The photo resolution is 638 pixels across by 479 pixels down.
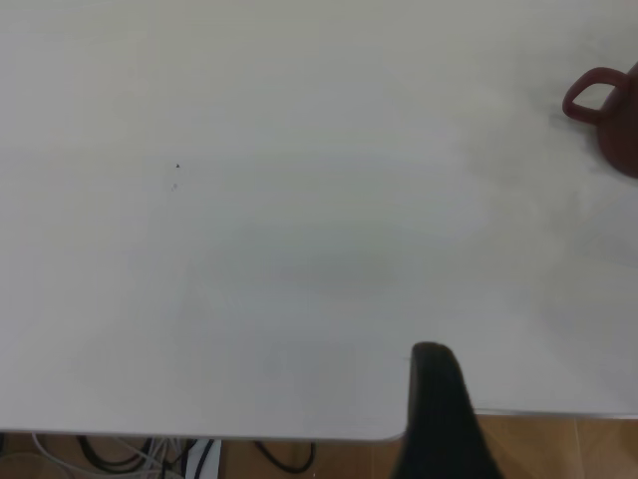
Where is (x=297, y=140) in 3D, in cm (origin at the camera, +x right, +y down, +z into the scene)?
(-2.6, -10.0, 57.2)

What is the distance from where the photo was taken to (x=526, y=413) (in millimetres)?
475

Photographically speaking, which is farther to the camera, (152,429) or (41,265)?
(41,265)

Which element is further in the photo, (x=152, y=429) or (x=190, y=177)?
(x=190, y=177)

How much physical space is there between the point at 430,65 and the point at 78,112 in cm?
34.2

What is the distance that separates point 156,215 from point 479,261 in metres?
0.285

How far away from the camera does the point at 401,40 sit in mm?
618

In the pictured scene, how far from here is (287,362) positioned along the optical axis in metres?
0.488

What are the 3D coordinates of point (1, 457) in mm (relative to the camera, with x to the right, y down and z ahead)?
(-789, 513, 1498)

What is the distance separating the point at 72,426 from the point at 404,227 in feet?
1.018

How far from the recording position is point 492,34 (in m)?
0.620

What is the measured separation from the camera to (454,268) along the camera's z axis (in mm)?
519

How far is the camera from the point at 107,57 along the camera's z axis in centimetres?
61.2

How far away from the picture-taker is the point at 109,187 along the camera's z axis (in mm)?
552

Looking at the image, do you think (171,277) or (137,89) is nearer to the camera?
(171,277)

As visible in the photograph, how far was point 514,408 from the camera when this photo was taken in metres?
0.473

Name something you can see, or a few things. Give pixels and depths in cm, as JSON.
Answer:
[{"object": "red cup", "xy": [610, 111], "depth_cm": 53.9}, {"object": "table", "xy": [250, 250], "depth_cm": 52.7}]

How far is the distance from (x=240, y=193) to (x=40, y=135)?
199 mm
